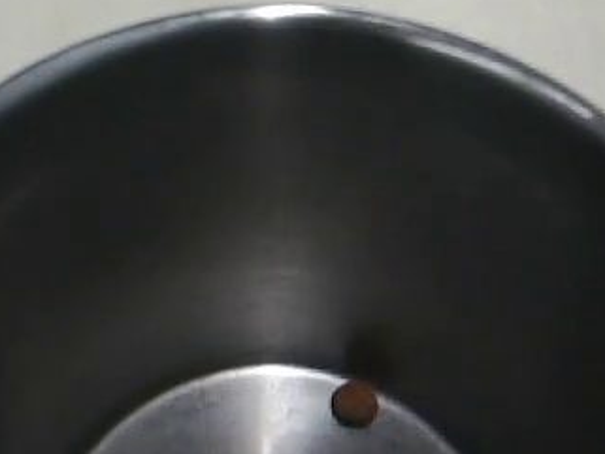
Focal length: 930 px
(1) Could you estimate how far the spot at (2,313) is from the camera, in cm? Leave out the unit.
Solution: 10.2
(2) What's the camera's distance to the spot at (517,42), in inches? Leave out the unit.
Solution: 7.9
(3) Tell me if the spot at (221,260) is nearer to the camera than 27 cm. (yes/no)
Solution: Yes.
